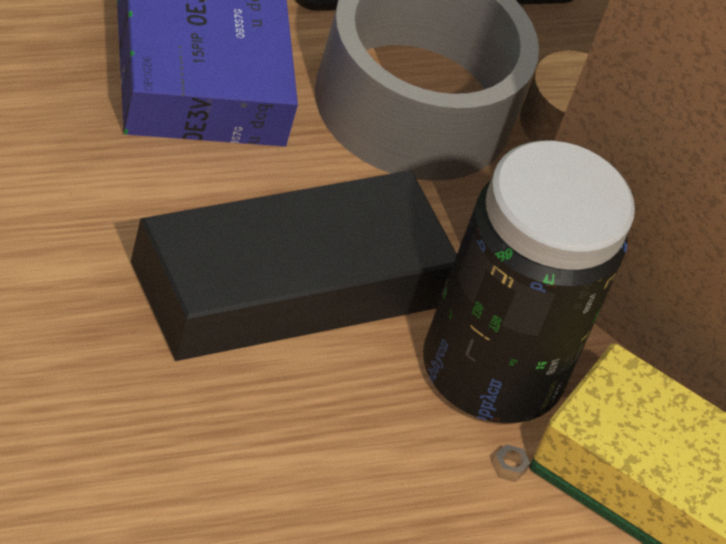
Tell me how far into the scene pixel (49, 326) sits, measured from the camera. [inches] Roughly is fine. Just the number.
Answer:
43
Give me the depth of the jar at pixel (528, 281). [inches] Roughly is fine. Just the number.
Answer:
41
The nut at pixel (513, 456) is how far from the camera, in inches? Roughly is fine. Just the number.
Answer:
43
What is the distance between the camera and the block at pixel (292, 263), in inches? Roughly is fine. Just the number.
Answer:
43
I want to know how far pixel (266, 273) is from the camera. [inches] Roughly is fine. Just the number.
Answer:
43
